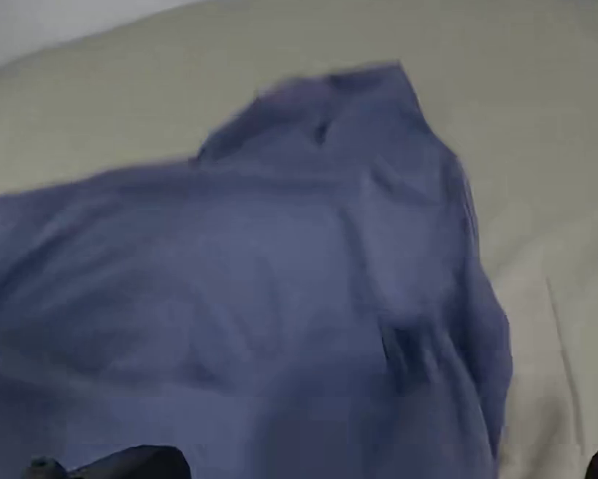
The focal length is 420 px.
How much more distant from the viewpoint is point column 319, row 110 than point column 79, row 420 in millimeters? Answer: 166 millimetres.
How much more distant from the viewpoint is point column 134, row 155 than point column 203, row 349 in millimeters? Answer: 187 millimetres.
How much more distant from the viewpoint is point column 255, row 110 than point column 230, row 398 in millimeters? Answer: 180 millimetres.
